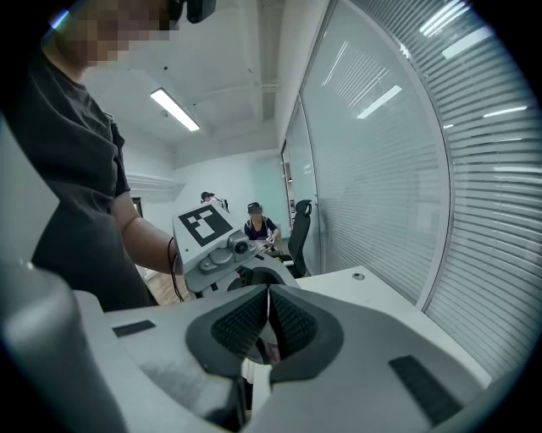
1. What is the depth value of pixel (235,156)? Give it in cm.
295.3 cm
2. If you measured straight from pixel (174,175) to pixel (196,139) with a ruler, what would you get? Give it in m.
1.156 m
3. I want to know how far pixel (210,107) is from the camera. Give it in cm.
205.3 cm
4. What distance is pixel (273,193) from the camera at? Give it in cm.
308.3 cm
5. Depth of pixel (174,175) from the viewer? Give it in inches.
115.6 in
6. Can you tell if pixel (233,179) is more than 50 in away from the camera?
Yes
